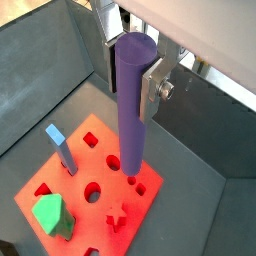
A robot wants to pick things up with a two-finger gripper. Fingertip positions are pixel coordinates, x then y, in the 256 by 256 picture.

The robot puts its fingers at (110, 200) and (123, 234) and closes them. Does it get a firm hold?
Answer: Yes

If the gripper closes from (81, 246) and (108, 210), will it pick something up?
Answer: No

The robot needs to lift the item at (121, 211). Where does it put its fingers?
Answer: [[101, 220], [131, 215]]

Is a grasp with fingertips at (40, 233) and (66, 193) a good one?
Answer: Yes

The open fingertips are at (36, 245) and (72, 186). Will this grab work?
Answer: Yes

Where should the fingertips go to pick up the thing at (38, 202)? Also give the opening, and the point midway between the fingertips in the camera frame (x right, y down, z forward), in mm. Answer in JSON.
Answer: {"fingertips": [[41, 240], [69, 193]], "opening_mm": 61, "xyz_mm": [-109, 104, 246]}

